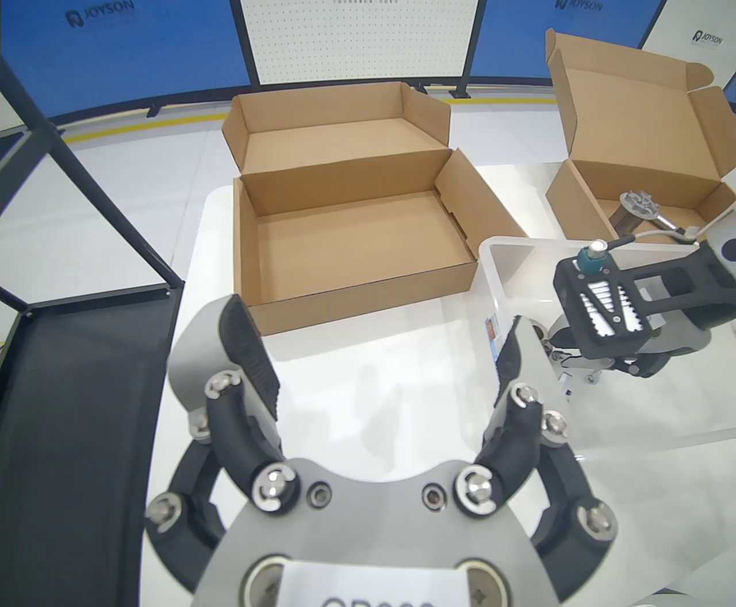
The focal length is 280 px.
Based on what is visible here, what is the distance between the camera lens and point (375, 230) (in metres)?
0.410

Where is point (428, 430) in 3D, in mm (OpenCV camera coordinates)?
(68, 123, 270)

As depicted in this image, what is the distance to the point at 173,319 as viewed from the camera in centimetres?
43.7

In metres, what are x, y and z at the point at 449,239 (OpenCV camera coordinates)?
(0.133, -0.097, 0.404)

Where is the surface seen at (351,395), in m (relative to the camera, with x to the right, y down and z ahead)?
(-0.009, 0.093, 0.286)

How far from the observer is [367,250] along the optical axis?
15.31 inches

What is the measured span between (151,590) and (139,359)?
298 mm

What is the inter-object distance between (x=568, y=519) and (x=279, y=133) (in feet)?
1.953

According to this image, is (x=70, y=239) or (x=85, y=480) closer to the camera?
(x=85, y=480)

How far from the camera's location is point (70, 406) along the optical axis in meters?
0.354

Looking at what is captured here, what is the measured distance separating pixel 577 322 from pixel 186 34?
2.210 meters

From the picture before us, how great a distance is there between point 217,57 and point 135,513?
215.7 centimetres

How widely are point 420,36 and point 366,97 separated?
1.631 m

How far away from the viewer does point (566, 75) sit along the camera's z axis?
402 mm

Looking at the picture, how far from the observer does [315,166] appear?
14.85 inches

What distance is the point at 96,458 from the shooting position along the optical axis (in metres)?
0.316

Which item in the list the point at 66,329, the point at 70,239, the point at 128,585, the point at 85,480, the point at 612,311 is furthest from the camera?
the point at 70,239

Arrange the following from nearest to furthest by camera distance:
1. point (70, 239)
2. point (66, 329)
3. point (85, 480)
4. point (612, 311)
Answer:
1. point (612, 311)
2. point (85, 480)
3. point (66, 329)
4. point (70, 239)

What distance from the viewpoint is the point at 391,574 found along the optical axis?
4.8cm

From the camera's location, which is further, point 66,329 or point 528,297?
point 66,329

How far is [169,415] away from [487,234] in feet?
1.383

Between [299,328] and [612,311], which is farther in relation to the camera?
[299,328]

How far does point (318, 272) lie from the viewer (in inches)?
14.42
